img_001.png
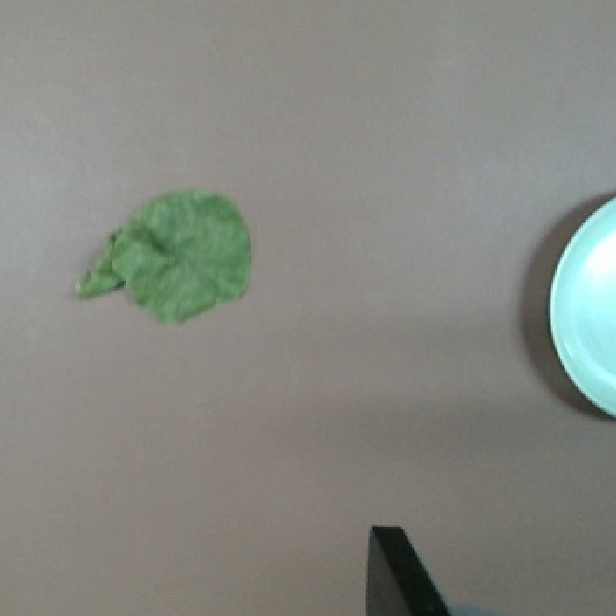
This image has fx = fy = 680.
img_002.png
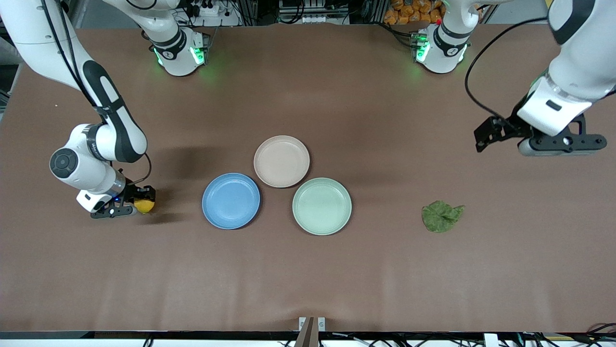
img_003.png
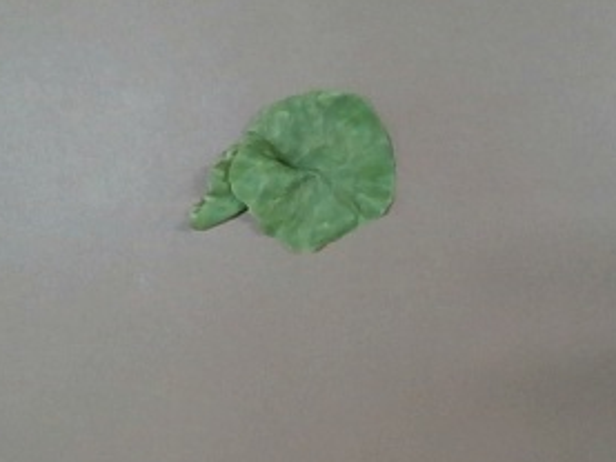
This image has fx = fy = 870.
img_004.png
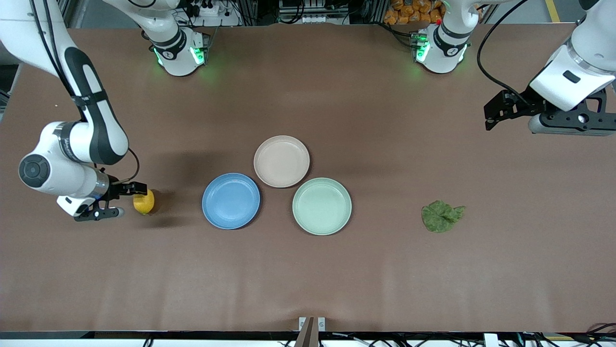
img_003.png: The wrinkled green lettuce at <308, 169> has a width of 117 millimetres.
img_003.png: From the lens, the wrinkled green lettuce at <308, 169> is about 599 millimetres away.
